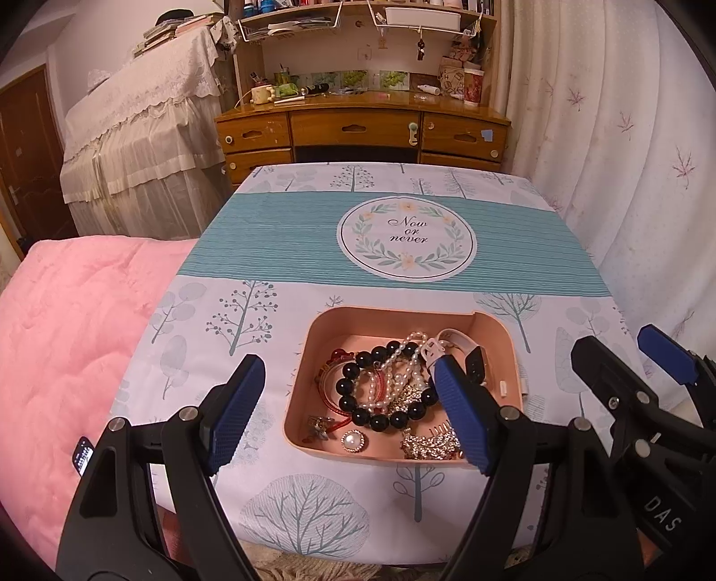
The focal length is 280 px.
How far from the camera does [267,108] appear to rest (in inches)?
36.02

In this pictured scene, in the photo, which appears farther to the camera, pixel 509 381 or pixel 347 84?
pixel 347 84

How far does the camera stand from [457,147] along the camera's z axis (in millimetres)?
913

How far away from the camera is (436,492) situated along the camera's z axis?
166mm

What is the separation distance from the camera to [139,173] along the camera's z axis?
1.001 metres

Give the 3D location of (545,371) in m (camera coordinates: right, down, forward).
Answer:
(0.209, 0.097, 0.230)

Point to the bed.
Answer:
[67,335]

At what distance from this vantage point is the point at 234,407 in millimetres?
81

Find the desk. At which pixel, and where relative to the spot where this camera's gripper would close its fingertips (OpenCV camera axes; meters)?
(358, 130), offset (0.027, -0.605, 0.802)

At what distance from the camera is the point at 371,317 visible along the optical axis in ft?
0.827

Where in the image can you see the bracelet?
[358, 393]

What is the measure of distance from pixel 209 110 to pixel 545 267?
1406 mm

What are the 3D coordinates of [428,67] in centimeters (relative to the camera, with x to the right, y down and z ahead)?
(40.7, -112.1, 107.9)

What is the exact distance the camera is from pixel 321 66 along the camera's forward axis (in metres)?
1.159

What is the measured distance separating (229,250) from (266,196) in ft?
0.525

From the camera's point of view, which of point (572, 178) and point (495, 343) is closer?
point (495, 343)

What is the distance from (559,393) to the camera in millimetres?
209

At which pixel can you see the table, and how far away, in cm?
[313,268], 35.0 cm

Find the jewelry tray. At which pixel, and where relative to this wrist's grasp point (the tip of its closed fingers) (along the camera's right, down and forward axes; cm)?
(503, 333), offset (13.7, 1.3, 8.6)

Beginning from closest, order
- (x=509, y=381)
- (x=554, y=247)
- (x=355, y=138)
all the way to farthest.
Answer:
(x=509, y=381), (x=554, y=247), (x=355, y=138)

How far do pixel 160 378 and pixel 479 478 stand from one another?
334 millimetres

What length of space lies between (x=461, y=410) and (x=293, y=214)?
413 millimetres
